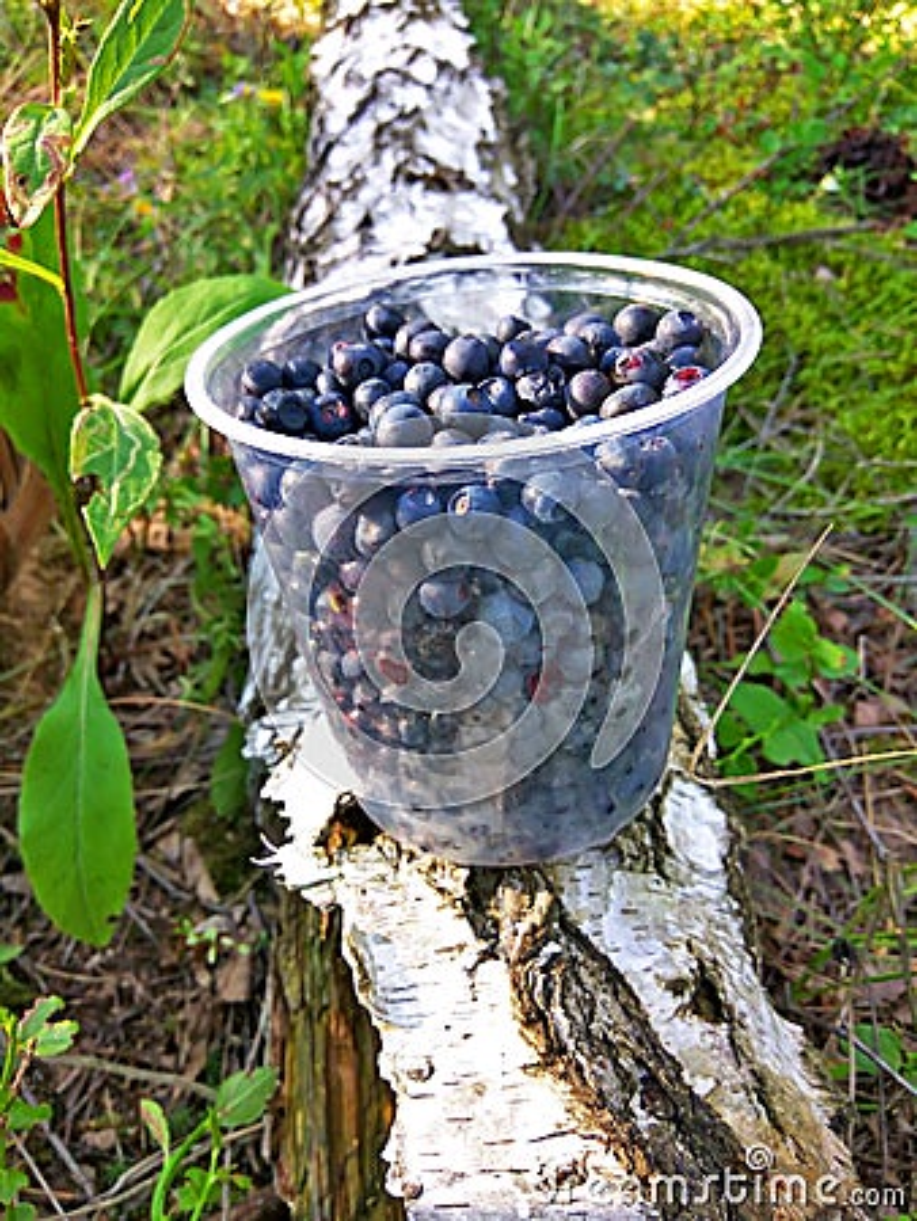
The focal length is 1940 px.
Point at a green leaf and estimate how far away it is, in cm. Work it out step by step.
Position in the image: (80, 801)
Endpoints: (80, 940), (93, 587)
Apparent span = sqrt((93 - 80)^2 + (940 - 587)^2) = 353 px
Physical span: about 8.4 cm
Distance from the camera = focal length * physical span / apparent span = 1940 * 8.4 / 353 = 46.2 cm
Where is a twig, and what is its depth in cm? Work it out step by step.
Position in the image: (771, 240)
Endpoints: (663, 256), (877, 226)
Apparent span = sqrt((877 - 663)^2 + (256 - 226)^2) = 216 px
Physical span: about 7.2 cm
Distance from the camera = focal length * physical span / apparent span = 1940 * 7.2 / 216 = 64.7 cm
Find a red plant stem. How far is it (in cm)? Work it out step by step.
Position in the image: (69, 291)
Endpoints: (58, 188), (82, 400)
Apparent span = sqrt((82 - 58)^2 + (400 - 188)^2) = 213 px
Physical span: about 4.4 cm
Distance from the camera = focal length * physical span / apparent span = 1940 * 4.4 / 213 = 40.1 cm
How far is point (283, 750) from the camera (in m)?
0.431
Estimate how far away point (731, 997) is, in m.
0.371
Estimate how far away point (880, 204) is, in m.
0.690
